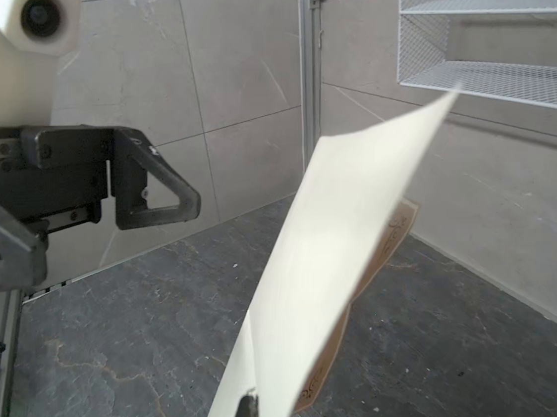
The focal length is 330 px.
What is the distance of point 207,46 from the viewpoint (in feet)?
2.28

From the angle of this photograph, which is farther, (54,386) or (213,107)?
(213,107)

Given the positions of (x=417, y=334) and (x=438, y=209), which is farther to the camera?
(x=438, y=209)

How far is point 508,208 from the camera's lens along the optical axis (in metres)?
0.53

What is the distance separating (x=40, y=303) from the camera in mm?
584

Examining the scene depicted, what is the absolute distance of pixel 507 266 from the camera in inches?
21.92

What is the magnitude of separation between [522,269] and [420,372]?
9.76 inches

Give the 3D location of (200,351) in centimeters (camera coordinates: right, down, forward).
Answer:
(-11.7, 19.9, 48.0)

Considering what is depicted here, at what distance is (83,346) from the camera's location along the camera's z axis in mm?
500

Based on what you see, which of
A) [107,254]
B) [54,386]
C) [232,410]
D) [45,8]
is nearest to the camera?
[232,410]

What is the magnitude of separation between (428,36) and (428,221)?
317 mm

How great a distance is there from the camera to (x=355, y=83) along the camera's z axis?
0.74 meters

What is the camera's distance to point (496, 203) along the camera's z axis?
0.55 meters

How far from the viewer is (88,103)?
0.62 metres

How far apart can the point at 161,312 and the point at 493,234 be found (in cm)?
56.3

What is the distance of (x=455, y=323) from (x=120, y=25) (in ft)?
2.38

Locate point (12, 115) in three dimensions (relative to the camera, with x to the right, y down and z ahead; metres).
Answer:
(-0.149, -0.049, 0.181)

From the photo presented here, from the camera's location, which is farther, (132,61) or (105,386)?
(132,61)

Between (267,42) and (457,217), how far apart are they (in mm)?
524

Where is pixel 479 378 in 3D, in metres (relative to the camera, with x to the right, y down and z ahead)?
(0.251, 0.200, 0.423)

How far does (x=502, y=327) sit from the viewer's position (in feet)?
1.58

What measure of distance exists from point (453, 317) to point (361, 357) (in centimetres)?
15.8

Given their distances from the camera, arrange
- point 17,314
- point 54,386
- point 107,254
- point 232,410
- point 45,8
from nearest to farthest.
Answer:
point 232,410, point 45,8, point 54,386, point 17,314, point 107,254
